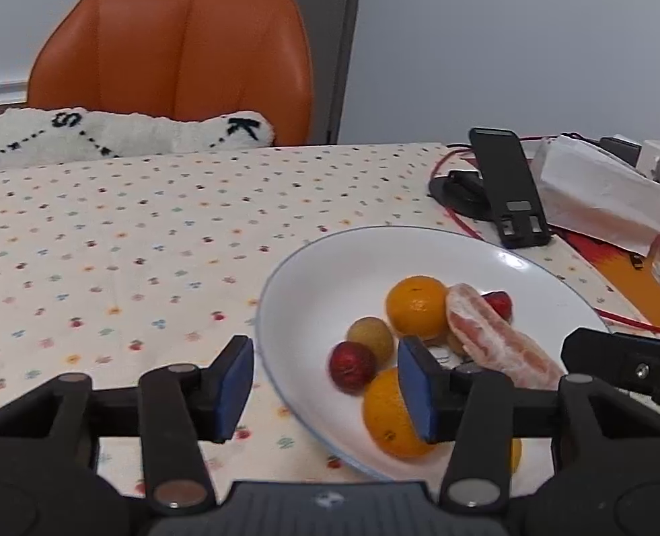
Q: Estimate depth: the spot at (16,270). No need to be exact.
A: Depth: 30cm.
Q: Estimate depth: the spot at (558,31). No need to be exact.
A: Depth: 91cm.
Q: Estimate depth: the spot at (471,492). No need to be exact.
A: Depth: 6cm.
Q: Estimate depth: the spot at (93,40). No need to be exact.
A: Depth: 68cm.
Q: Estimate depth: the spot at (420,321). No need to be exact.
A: Depth: 28cm.
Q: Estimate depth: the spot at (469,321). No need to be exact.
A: Depth: 25cm.
